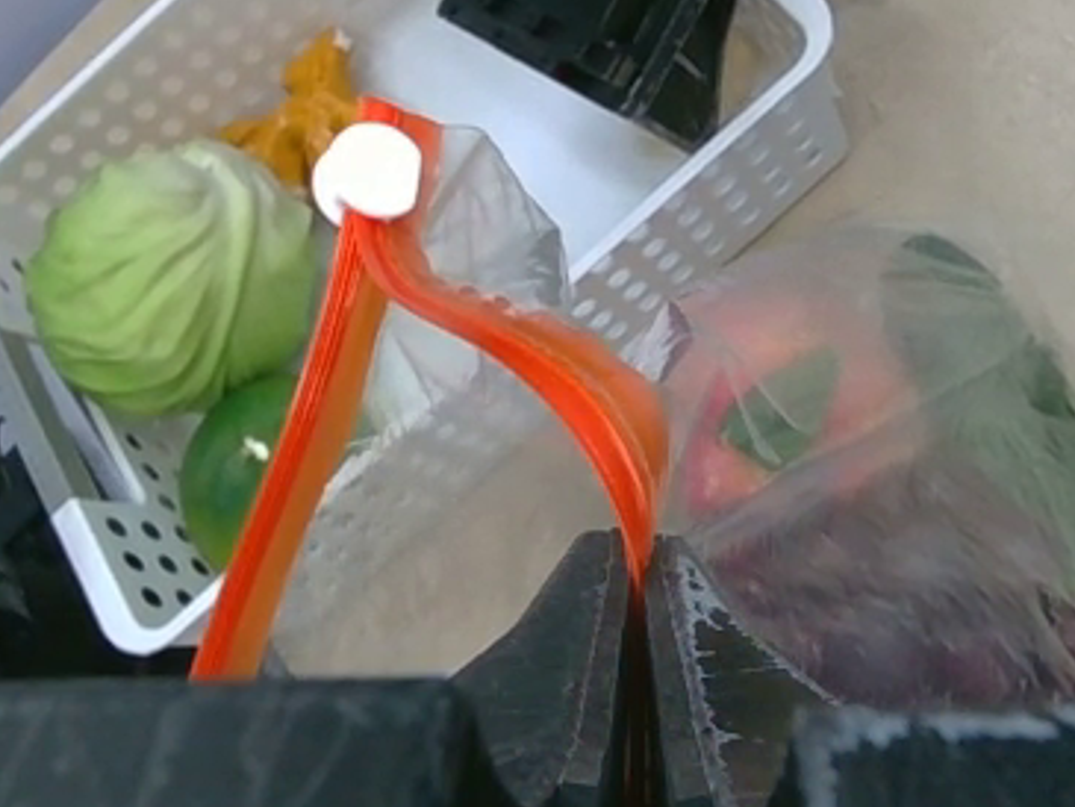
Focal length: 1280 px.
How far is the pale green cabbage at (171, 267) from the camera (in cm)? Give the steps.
Physical size ≈ 9.0 cm
Opposite edges: (148, 151), (200, 408)
Size in pixels = √((200 - 148)² + (408 - 151)²) = 262 px
Depth = focal length × physical size / size in pixels = 1280 × 9.0 / 262 = 44.0 cm
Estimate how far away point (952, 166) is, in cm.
44.7
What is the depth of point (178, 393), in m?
0.437
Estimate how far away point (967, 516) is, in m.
0.372
